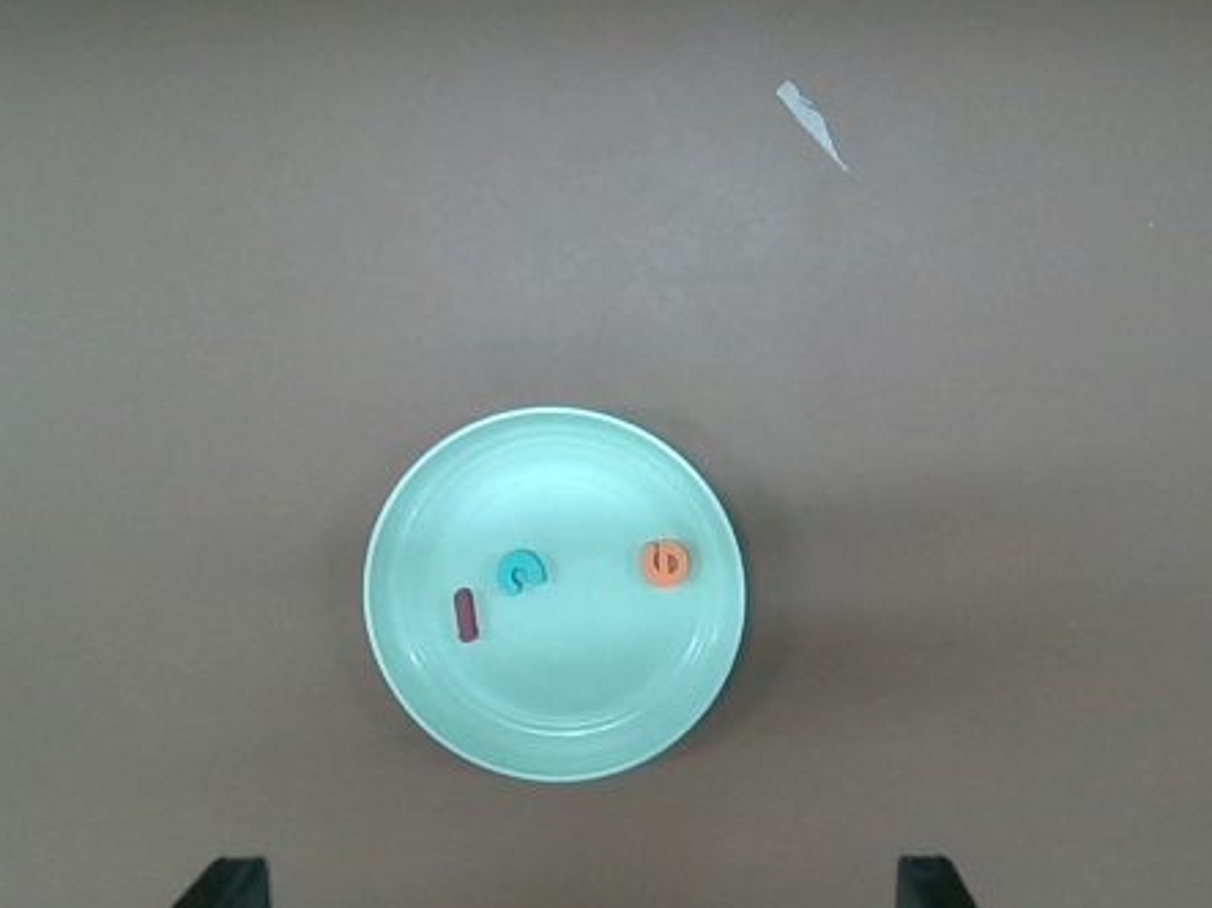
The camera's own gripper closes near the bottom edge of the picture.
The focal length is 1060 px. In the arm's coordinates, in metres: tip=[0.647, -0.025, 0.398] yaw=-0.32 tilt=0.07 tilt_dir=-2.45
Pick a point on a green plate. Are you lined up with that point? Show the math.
Green plate: pixel (562, 701)
Spot straight below the gripper: (661, 488)
Offset right in the image ~ -0.056 m
Offset up in the image ~ -0.117 m
Image right, in the arm's axes = (cos(yaw), sin(yaw)) = (cos(-0.32), sin(-0.32)) = (0.949, -0.315)
Image up, in the arm's axes = (-sin(yaw), cos(yaw)) = (0.315, 0.949)
Move = offset right * image right + offset up * image up = -0.056 * (0.949, -0.315) + (-0.117) * (0.315, 0.949) = (-0.090, -0.093) m
New position = tip + move = (0.647, -0.025) + (-0.090, -0.093) = (0.557, -0.118) m
Length of the move = sqrt((-0.090)**2 + (-0.093)**2) = 0.129 m
Lined up (within 0.02 m)? 0.129 >= 0.02, so no
